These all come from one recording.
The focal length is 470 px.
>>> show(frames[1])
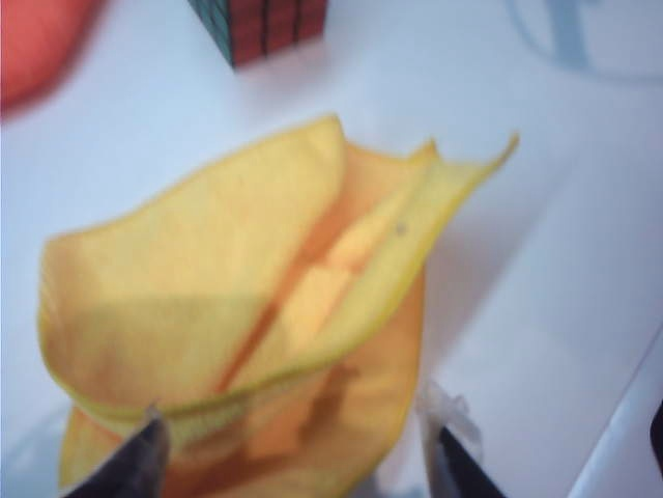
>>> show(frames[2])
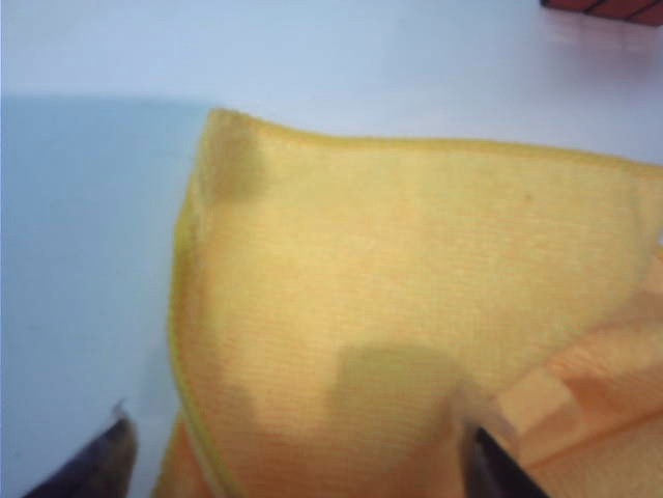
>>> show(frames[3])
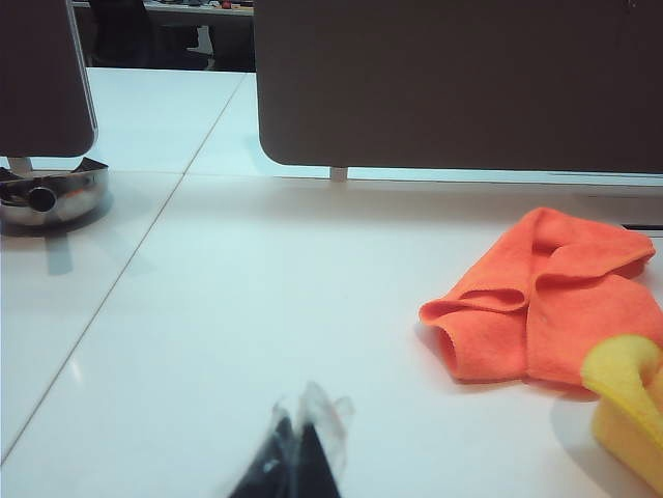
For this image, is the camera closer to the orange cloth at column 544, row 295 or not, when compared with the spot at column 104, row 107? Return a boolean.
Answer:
True
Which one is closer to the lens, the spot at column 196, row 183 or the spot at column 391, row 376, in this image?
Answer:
The spot at column 391, row 376.
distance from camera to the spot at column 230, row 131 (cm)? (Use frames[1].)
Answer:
~24.6 cm.
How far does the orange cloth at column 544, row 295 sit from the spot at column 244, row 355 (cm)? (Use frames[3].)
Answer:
~23.6 cm.
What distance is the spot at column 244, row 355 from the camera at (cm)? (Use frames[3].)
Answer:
~33.2 cm.
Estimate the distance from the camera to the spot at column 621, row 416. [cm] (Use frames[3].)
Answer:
~25.2 cm.
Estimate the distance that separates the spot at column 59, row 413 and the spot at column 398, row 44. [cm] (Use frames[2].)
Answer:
~15.6 cm.
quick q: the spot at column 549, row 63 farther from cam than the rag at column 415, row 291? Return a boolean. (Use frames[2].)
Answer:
True
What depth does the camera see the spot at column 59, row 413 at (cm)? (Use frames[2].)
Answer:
~13.3 cm.
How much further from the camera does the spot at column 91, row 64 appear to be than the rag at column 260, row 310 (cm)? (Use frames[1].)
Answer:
~6.4 cm.
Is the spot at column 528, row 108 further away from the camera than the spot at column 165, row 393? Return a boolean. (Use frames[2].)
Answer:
True
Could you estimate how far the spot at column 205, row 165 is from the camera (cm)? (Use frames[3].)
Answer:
~65.2 cm.
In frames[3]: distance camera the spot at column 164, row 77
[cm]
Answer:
~115.4 cm.
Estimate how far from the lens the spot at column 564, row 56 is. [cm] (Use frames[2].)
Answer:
~18.0 cm.
